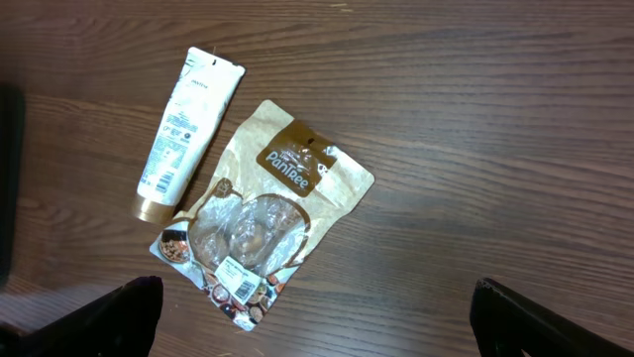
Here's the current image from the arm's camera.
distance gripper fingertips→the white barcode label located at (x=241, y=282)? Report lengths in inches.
~12 inches

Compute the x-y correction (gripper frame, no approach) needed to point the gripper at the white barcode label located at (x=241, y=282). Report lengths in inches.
left by 3 inches / down by 7 inches

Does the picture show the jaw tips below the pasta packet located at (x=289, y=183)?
yes

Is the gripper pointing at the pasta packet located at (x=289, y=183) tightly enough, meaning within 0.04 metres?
no

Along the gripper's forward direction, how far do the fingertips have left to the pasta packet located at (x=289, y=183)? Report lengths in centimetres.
~24 centimetres

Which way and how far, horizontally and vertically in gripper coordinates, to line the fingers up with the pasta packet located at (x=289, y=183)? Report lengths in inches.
left by 1 inch / down by 3 inches

